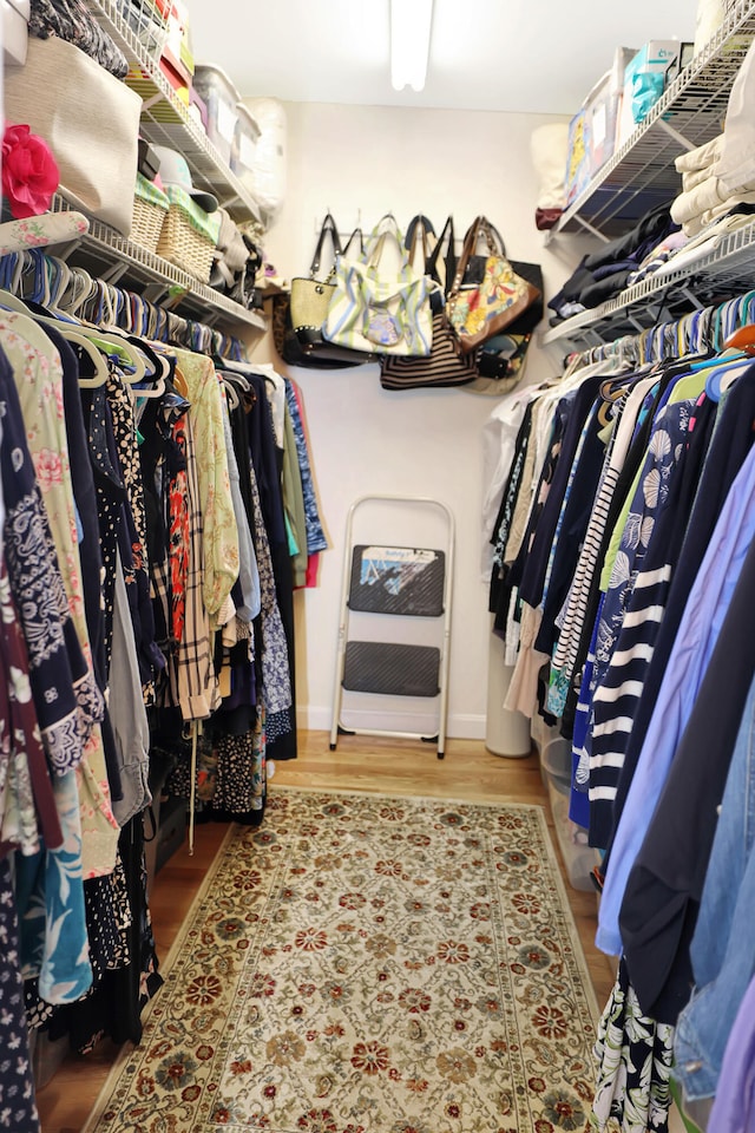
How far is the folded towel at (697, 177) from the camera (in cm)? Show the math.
Edge pixels: (681, 179), (718, 161)
True span: about 9.0 cm
Span in pixels = sqrt((718 - 681)^2 + (179 - 161)^2) = 41 px
Focal length: about 730 px
Depth = focal length * true span / span in pixels = 730 * 9.0 / 41 = 160.2 cm
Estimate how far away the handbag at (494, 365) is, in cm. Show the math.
Edge pixels: (468, 391), (530, 336)
True span: about 33.2 cm
Span in pixels = sqrt((530 - 468)^2 + (391 - 336)^2) = 83 px
Depth = focal length * true span / span in pixels = 730 * 33.2 / 83 = 292.0 cm
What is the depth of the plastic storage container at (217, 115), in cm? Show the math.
Edge pixels: (199, 64), (230, 166)
True span: about 33.0 cm
Span in pixels = sqrt((230 - 199)^2 + (166 - 64)^2) = 107 px
Depth = focal length * true span / span in pixels = 730 * 33.0 / 107 = 225.1 cm
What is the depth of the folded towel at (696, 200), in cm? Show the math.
Edge pixels: (671, 216), (723, 185)
True span: about 12.6 cm
Span in pixels = sqrt((723 - 671)^2 + (216 - 185)^2) = 61 px
Depth = focal length * true span / span in pixels = 730 * 12.6 / 61 = 150.8 cm
